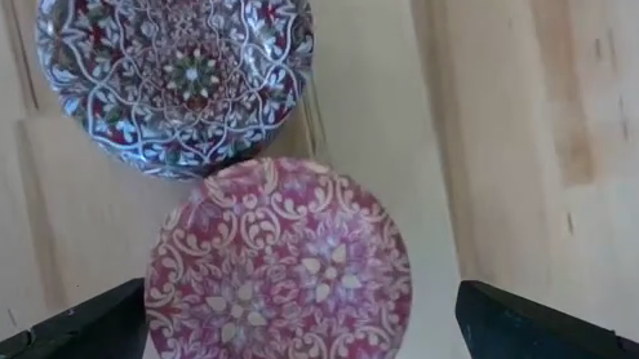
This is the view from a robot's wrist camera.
Question: how far to strafe and how far to raise or lower to aim at the purple holder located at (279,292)
I need it in cm. Answer in a sentence.
Answer: You'd go 0.7 centimetres to the left and 1.1 centimetres up.

